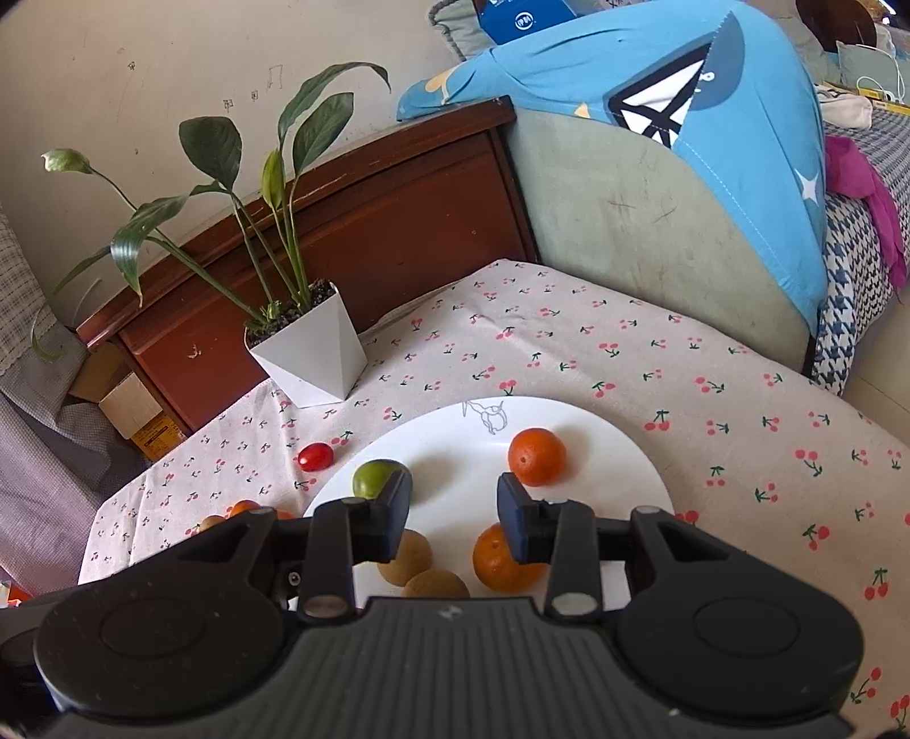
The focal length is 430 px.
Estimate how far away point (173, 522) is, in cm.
30.1
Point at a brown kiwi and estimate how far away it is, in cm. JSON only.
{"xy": [412, 560], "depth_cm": 18.6}
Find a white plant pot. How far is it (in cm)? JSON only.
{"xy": [317, 357], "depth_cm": 33.3}
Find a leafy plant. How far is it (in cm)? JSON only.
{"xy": [210, 140], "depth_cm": 29.7}
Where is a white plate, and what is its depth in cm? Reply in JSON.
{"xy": [453, 450], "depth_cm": 25.0}
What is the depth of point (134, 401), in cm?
46.7
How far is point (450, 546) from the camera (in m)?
0.20
